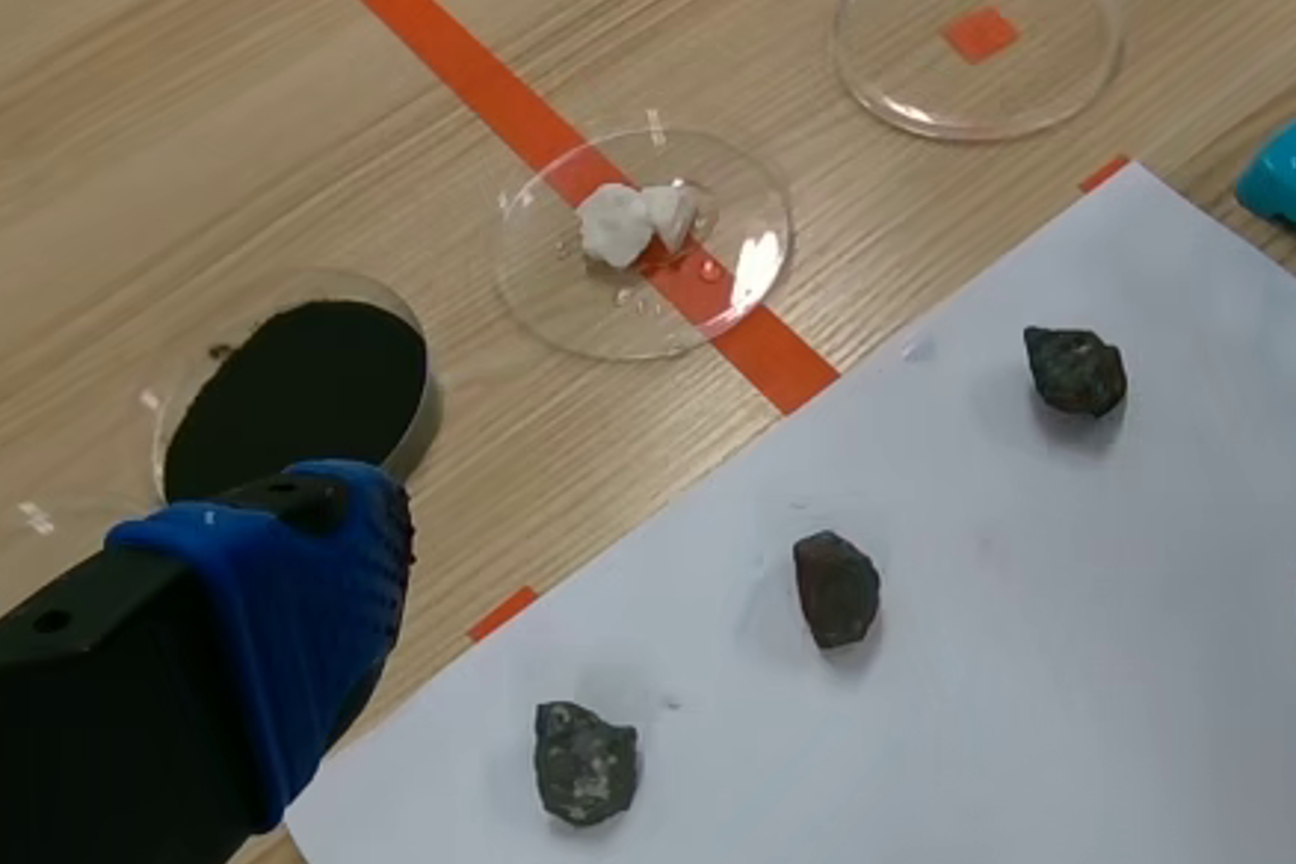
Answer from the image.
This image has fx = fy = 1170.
Picture-wise, does getting the dark mineral @ (1075, 365) to the dark stone @ (581, 756) require moving it down or up? Answer: down
Would a person carrying the dark stone @ (581, 756) over to the dark mineral @ (1075, 365) have to move it toward the right or the left side of the photo? Answer: right
Is the dark stone @ (581, 756) too wide for the fingers, given they open to 10 mm? Answer: yes
Is the dark mineral @ (1075, 365) too broad to fit between fingers with a 9.9 mm opening? Answer: yes
